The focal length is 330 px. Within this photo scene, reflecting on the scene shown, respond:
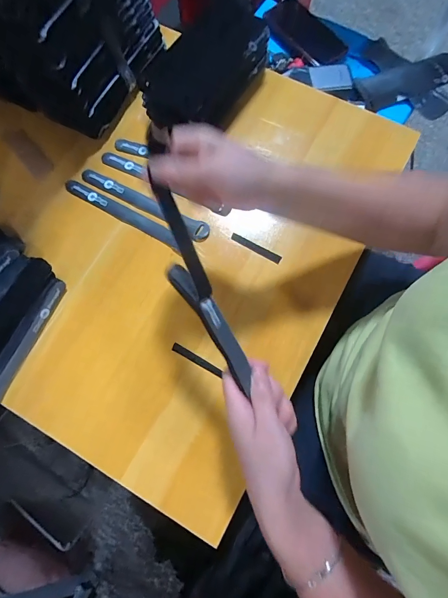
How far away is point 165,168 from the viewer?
0.287 metres

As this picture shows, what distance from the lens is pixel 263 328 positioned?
15.95 inches

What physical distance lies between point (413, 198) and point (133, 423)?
1.262 feet

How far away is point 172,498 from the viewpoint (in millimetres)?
349

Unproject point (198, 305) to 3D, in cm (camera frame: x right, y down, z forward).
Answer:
(-2.2, 0.6, 28.7)

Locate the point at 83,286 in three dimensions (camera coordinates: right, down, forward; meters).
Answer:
(-0.181, -0.016, 0.422)

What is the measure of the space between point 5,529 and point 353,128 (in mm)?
1146

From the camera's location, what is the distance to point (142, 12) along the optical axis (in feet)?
1.572

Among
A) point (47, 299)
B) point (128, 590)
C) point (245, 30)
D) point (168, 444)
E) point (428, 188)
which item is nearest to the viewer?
point (428, 188)

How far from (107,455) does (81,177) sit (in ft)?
1.224

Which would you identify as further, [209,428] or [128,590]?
[128,590]

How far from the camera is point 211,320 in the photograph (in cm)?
28.8

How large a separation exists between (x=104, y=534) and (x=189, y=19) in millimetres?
1569

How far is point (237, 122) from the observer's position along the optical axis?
0.496 metres

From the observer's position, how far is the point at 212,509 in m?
0.343

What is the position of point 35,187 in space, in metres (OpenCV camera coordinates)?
(-0.274, -0.162, 0.476)

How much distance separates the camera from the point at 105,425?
1.226 feet

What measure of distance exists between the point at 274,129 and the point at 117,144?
23.6 centimetres

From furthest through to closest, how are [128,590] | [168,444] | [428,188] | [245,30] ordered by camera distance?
1. [128,590]
2. [245,30]
3. [168,444]
4. [428,188]

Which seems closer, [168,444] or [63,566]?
[168,444]

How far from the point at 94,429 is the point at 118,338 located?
0.105 meters

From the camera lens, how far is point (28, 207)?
1.532 feet
